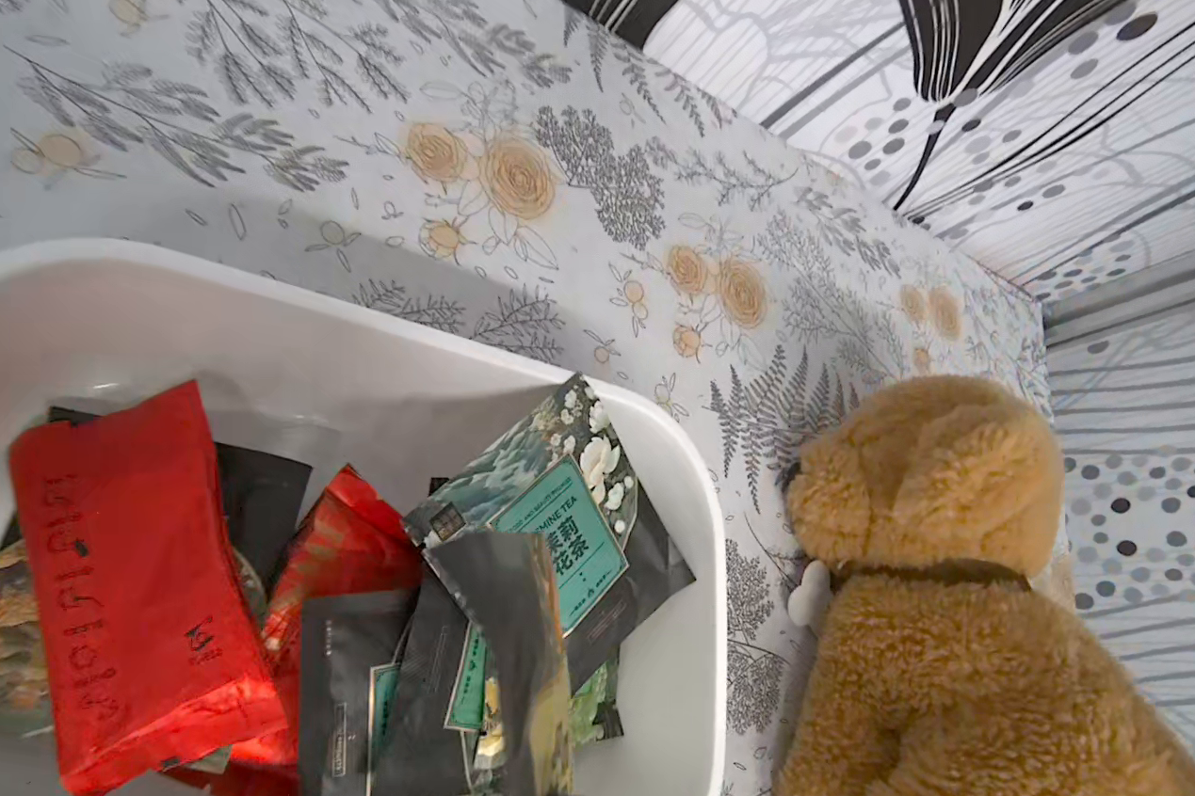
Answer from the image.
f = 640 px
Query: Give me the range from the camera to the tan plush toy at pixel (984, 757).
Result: 25.6 centimetres
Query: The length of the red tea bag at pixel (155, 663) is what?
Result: 9.5 centimetres
